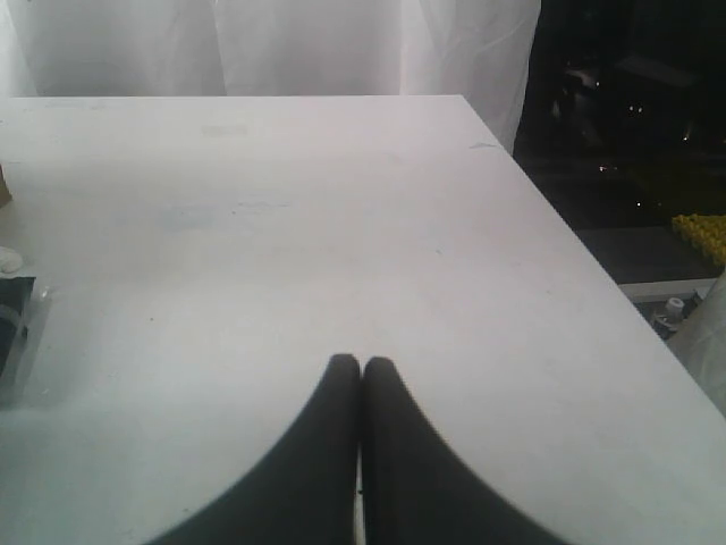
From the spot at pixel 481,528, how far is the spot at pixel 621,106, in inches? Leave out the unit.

91.0

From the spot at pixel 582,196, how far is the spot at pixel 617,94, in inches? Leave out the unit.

15.3

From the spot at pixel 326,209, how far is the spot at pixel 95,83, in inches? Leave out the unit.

16.5

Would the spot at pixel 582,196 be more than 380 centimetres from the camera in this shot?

No

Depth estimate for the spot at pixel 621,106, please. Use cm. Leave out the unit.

209.3

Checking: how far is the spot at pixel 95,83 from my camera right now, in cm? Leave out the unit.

72.2

